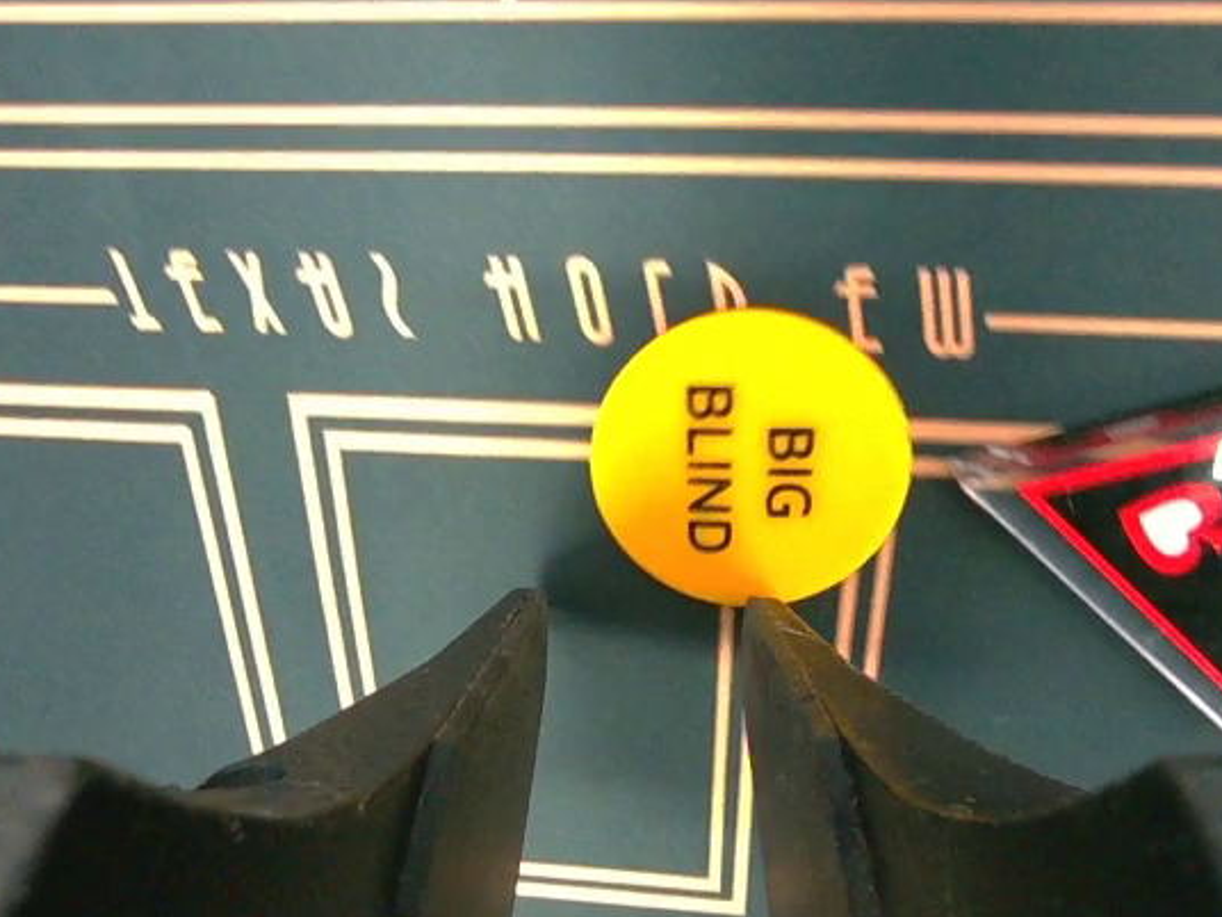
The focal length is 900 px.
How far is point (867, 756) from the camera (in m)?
0.079
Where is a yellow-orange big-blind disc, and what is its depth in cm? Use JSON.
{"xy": [748, 448], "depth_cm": 13.3}
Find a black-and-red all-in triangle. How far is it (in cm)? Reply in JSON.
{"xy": [1220, 523], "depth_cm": 13.0}
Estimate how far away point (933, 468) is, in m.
0.138
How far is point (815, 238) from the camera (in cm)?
12.6
